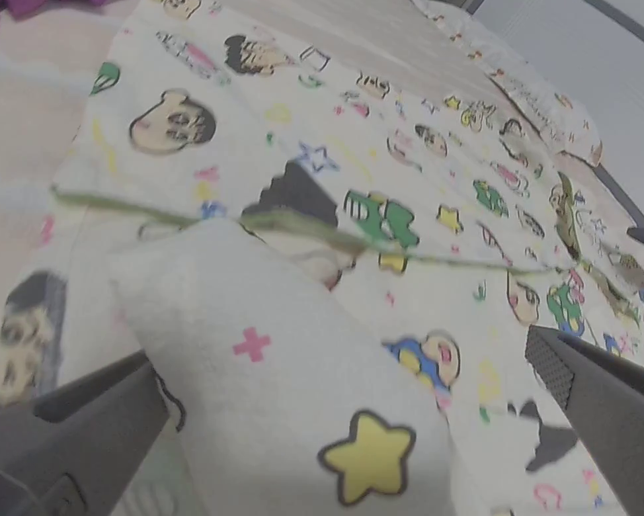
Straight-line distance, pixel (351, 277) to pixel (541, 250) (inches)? Just about 8.8 inches.
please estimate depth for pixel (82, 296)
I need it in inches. Close to 4.1 inches.
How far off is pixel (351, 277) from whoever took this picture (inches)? Around 6.1 inches.
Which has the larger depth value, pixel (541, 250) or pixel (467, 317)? Pixel (541, 250) sits farther back.
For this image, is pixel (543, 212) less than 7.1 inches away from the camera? No.
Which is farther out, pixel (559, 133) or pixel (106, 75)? Pixel (559, 133) lies farther out.
